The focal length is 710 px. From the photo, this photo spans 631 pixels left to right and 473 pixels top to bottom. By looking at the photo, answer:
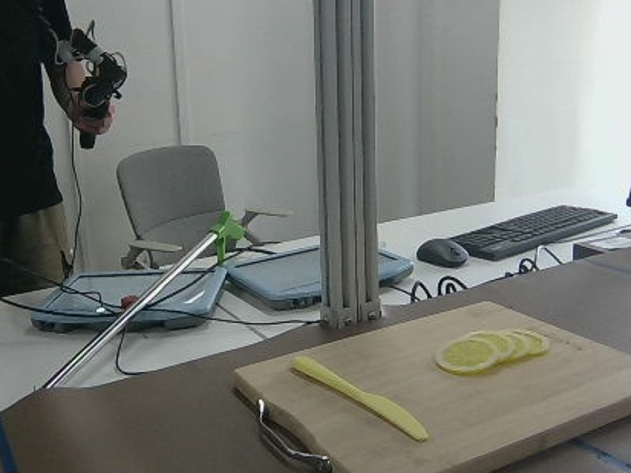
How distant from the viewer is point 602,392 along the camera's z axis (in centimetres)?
63.1

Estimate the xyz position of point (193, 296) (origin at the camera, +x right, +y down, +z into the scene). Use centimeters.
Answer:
(-20.0, 9.8, 116.5)

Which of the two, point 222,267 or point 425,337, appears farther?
point 222,267

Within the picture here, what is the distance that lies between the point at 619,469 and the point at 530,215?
117.8cm

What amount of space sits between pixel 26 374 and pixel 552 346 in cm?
68.4

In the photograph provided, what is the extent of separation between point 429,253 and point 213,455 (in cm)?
90.0

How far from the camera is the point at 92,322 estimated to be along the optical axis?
109.1cm

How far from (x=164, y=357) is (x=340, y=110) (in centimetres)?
46.7

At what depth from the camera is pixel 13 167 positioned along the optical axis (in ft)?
4.67

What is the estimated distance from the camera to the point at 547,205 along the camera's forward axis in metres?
1.80

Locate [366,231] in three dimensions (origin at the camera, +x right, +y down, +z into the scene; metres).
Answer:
(0.056, -0.005, 0.800)

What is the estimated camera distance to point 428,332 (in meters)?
0.76

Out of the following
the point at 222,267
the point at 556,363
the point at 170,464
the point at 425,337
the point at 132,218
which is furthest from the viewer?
the point at 132,218

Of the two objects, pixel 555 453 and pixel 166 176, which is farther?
pixel 166 176

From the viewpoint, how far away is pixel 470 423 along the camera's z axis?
58.7cm

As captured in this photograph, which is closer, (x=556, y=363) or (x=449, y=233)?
(x=556, y=363)

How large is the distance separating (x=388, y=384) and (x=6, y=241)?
3.614 ft

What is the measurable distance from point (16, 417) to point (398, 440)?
0.35 m

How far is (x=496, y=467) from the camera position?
1.802 feet

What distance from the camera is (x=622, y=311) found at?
847mm

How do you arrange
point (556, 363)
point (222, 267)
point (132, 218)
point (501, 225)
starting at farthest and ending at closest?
point (132, 218) → point (501, 225) → point (222, 267) → point (556, 363)

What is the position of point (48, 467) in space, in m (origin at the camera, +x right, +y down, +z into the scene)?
(-0.214, 0.186, 0.562)

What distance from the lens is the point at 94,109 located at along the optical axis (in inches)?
50.60
